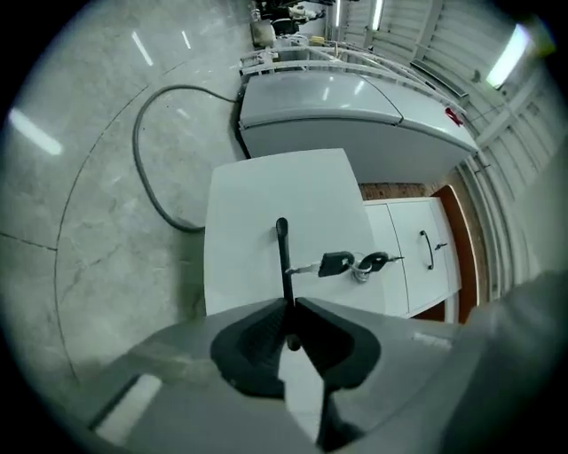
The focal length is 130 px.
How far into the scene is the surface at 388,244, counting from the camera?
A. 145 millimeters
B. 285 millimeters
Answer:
B
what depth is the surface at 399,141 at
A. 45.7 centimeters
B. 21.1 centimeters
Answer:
A
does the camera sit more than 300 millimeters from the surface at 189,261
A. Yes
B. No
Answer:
B
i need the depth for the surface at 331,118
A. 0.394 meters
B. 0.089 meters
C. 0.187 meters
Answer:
A
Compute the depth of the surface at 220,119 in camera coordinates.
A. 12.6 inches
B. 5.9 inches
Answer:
A
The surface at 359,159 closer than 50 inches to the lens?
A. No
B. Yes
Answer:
B
